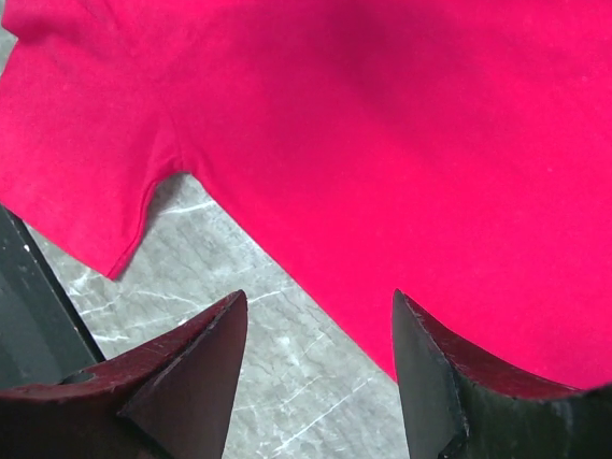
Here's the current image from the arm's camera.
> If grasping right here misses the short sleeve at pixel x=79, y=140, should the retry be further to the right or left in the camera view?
left
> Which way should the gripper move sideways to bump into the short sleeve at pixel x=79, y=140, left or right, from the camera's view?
left
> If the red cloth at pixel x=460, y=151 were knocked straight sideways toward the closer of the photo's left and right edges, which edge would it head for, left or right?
right
